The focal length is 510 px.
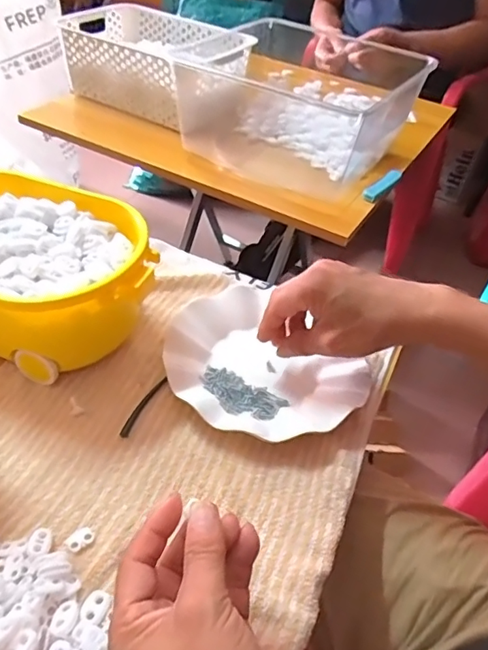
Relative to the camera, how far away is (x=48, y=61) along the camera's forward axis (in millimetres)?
1228

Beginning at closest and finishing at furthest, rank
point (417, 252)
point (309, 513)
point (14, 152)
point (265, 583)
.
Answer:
point (265, 583), point (309, 513), point (14, 152), point (417, 252)

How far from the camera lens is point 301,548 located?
365 mm

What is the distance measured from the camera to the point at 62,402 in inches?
17.05

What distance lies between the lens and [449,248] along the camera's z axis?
1596 millimetres

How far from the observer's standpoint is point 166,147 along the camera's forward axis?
2.669ft

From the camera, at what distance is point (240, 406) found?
0.436 m

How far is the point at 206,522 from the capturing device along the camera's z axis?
27.9 cm

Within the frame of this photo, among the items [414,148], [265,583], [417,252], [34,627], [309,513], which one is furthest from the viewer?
[417,252]

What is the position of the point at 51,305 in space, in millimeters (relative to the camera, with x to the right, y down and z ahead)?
(-144, -14, 376)

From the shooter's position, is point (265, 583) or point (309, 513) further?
point (309, 513)

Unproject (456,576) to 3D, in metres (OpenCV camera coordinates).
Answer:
(0.169, 0.201, 0.405)

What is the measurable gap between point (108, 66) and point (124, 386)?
62.0cm

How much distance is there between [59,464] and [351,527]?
0.275m

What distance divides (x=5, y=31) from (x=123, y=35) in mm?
387

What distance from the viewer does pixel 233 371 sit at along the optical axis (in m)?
0.474

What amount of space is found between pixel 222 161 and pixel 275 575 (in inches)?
24.04

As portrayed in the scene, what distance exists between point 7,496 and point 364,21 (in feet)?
4.493

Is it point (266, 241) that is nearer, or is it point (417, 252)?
point (266, 241)

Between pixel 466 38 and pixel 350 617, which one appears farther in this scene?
pixel 466 38

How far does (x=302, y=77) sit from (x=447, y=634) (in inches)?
41.84

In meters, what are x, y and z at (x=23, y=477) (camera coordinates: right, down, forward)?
(-0.169, 0.117, 0.380)

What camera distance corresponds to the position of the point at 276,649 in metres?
0.313
